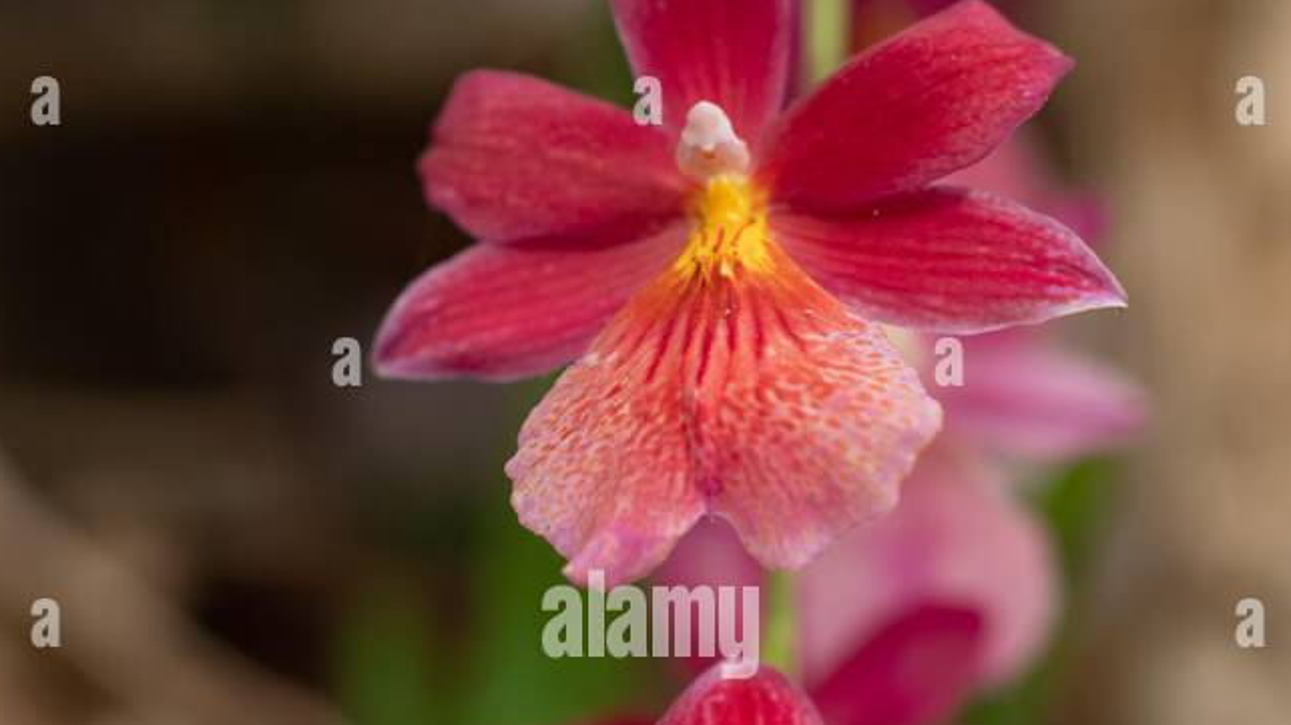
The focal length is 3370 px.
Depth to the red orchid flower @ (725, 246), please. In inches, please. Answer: The red orchid flower @ (725, 246) sits 9.2 inches from the camera.
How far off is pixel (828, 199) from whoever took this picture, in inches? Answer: The depth of pixel (828, 199) is 9.1 inches.
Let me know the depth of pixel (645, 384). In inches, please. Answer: Pixel (645, 384) sits 8.9 inches from the camera.
